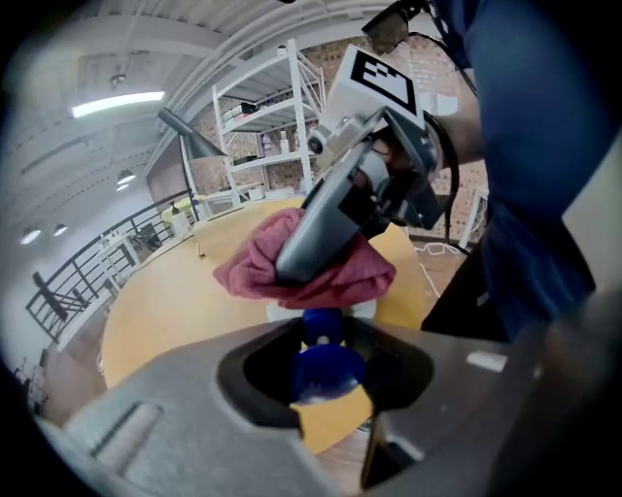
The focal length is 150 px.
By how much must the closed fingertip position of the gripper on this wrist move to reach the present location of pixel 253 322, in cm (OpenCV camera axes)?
(-10.5, 6.1, 8.7)

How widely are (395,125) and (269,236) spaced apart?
12.5cm

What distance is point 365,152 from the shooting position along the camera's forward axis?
0.092m

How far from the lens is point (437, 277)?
1129 mm

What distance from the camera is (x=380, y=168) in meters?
0.099

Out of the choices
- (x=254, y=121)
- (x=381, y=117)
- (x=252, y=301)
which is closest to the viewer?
(x=381, y=117)

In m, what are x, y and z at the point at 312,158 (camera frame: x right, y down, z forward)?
(-0.055, -0.982, 1.480)

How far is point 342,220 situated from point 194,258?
47.6 cm

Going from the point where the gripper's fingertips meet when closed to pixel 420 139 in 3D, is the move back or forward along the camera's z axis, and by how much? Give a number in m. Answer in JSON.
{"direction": "back", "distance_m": 0.026}

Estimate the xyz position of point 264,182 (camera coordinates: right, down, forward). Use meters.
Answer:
(-0.734, -0.898, 1.888)

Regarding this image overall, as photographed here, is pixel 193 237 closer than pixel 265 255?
No

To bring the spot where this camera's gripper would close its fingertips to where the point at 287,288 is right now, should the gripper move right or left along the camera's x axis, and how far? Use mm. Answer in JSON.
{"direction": "left", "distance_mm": 30}

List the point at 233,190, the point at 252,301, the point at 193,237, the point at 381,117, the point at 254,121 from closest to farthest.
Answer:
the point at 381,117, the point at 252,301, the point at 193,237, the point at 254,121, the point at 233,190

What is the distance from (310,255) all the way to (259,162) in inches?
54.53

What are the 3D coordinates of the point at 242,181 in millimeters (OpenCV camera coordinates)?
(-1166, -1032, 2027)

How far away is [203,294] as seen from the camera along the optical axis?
24.9 cm

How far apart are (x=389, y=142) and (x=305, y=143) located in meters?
1.081

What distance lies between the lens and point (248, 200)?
5.186 ft

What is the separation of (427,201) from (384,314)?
0.519ft

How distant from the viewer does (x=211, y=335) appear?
175mm

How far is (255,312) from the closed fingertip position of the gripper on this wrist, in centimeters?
15.8

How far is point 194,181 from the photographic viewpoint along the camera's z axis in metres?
2.422

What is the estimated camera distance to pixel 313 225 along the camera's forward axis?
95 mm

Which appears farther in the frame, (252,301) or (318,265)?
(252,301)

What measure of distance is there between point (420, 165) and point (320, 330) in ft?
0.471

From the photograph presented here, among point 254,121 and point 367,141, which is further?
point 254,121

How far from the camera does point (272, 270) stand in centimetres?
9.9
